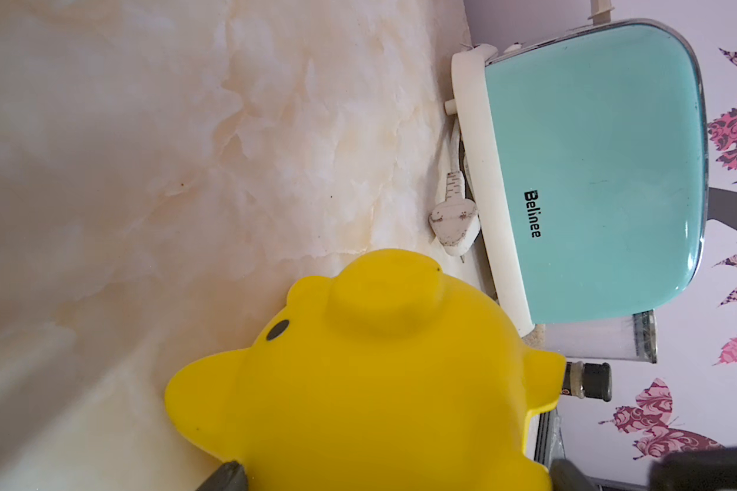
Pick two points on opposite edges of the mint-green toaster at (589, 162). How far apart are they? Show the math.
Real size ≈ 25.5 cm
Endpoints: (567, 33), (616, 316)
Size in the image = √((616 - 567)² + (316 - 33)²) = 287 px
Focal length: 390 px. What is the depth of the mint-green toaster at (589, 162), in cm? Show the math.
Depth = focal length × real size / size in the image = 390 × 25.5 / 287 = 34.7 cm
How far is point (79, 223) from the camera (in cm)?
10.5
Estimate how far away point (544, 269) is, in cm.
39.5
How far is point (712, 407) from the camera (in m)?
0.644
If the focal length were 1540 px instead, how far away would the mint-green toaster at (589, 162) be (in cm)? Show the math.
Depth = focal length × real size / size in the image = 1540 × 25.5 / 287 = 136.8 cm
